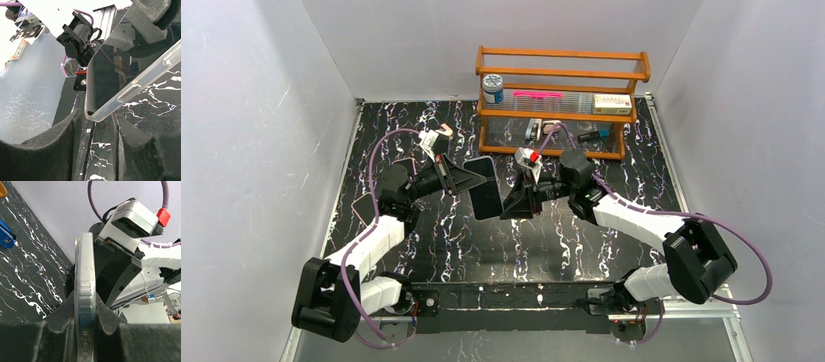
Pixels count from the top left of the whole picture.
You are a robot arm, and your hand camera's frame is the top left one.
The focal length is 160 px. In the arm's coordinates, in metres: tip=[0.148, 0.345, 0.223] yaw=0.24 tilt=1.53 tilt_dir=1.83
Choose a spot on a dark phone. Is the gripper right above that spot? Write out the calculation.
Dark phone: at (103, 83)
Spot straight below the gripper: (95, 111)
Error right in the image: about 0.017 m
Error up in the image: about 0.008 m
Image right, in the arm's axes = (cos(yaw), sin(yaw)) = (cos(0.24), sin(0.24)) = (0.971, 0.238)
Image up, in the arm's axes = (-sin(yaw), cos(yaw)) = (-0.238, 0.971)
Move = error right * image right + error up * image up = 0.017 * (0.971, 0.238) + 0.008 * (-0.238, 0.971) = (0.015, 0.012) m
Goal = tip + move = (0.148, 0.345) + (0.015, 0.012) = (0.163, 0.357) m
Length of the move = sqrt(0.015^2 + 0.012^2) = 0.019 m
Lined up (within 0.02 m)? 0.019 < 0.02, so yes
